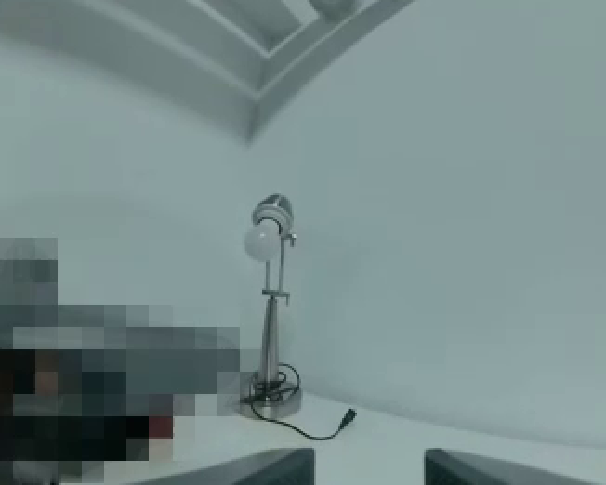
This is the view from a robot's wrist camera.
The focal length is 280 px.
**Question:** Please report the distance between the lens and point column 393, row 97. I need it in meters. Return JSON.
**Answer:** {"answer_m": 0.641}

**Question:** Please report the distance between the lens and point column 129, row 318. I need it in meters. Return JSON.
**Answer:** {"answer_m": 0.611}

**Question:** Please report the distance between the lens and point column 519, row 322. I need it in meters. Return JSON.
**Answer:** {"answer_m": 0.402}

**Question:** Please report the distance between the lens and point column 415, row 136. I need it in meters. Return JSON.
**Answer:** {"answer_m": 0.591}

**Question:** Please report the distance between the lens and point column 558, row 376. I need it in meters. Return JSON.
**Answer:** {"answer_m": 0.336}

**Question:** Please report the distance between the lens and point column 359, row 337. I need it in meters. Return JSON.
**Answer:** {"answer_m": 0.587}

